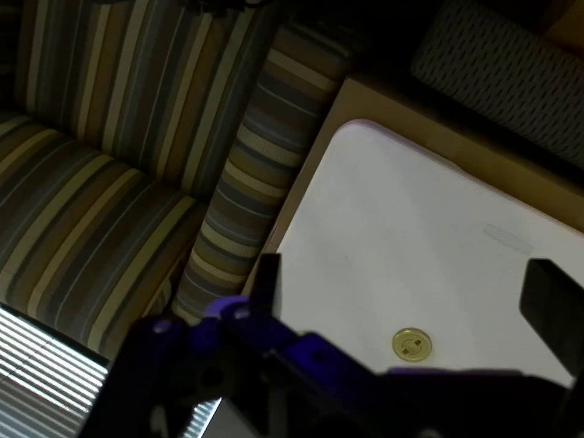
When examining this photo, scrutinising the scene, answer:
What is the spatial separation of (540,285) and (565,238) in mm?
579

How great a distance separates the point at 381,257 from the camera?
71.2 cm

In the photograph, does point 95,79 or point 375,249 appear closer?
point 375,249

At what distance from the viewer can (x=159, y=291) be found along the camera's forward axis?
2.954 ft

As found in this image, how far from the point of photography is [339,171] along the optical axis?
0.675 meters

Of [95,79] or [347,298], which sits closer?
[347,298]

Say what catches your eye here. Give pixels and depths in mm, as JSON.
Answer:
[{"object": "lid", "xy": [412, 345], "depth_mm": 761}]

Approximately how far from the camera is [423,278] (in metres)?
0.707

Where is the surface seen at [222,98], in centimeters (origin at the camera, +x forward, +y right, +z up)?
(93.6, -14.1, 24.8)

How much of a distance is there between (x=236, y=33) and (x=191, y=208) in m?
0.374

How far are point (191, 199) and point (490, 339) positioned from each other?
677 mm

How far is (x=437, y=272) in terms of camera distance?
0.697 meters

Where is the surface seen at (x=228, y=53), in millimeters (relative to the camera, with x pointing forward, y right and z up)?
(901, -125, 328)

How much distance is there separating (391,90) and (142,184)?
23.36 inches

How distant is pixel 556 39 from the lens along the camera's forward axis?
65.7 centimetres

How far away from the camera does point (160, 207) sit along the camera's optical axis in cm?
97.3

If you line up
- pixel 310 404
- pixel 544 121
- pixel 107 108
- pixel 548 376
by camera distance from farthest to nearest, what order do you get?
pixel 107 108 → pixel 548 376 → pixel 544 121 → pixel 310 404

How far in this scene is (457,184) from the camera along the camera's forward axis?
0.637 metres
